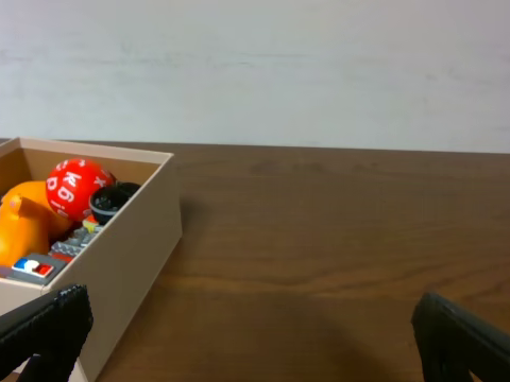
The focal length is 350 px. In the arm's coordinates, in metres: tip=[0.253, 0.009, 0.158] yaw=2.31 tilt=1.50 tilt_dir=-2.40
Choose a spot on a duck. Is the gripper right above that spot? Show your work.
Duck: pixel (2, 229)
Spot straight below the gripper: below the picture
Offset right in the picture ≈ -0.208 m
Offset up in the picture ≈ 0.167 m
Picture right, in the arm's axes = (cos(yaw), sin(yaw)) = (cos(2.31), sin(2.31)) = (-0.674, 0.739)
Picture up, in the arm's axes = (-sin(yaw), cos(yaw)) = (-0.739, -0.674)
Move = offset right · picture right + offset up · picture up = -0.208 · (-0.674, 0.739) + 0.167 · (-0.739, -0.674) = (0.017, -0.266) m
Target = tip + move = (0.253, 0.009) + (0.017, -0.266) = (0.270, -0.257) m
Distance to move = √(0.017² + (-0.266)²) = 0.267 m
Lined up (within 0.02 m)? 0.267 ≥ 0.02, so no
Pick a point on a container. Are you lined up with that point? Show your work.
Container: pixel (141, 249)
Spot straight below the gripper: below the picture
Offset right in the picture ≈ -0.096 m
Offset up in the picture ≈ 0.168 m
Picture right, in the arm's axes = (cos(yaw), sin(yaw)) = (cos(2.31), sin(2.31)) = (-0.674, 0.739)
Picture up, in the arm's axes = (-sin(yaw), cos(yaw)) = (-0.739, -0.674)
Move = offset right · picture right + offset up · picture up = -0.096 · (-0.674, 0.739) + 0.168 · (-0.739, -0.674) = (-0.059, -0.184) m
Target = tip + move = (0.253, 0.009) + (-0.059, -0.184) = (0.194, -0.175) m
Distance to move = √((-0.059)² + (-0.184)²) = 0.193 m
Lined up (within 0.02 m)? 0.193 ≥ 0.02, so no
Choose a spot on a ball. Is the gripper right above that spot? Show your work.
Ball: pixel (77, 186)
Spot straight below the gripper: below the picture
Offset right in the picture ≈ -0.162 m
Offset up in the picture ≈ 0.213 m
Picture right, in the arm's axes = (cos(yaw), sin(yaw)) = (cos(2.31), sin(2.31)) = (-0.674, 0.739)
Picture up, in the arm's axes = (-sin(yaw), cos(yaw)) = (-0.739, -0.674)
Move = offset right · picture right + offset up · picture up = -0.162 · (-0.674, 0.739) + 0.213 · (-0.739, -0.674) = (-0.048, -0.263) m
Target = tip + move = (0.253, 0.009) + (-0.048, -0.263) = (0.205, -0.254) m
Distance to move = √((-0.048)² + (-0.263)²) = 0.267 m
Lined up (within 0.02 m)? 0.267 ≥ 0.02, so no
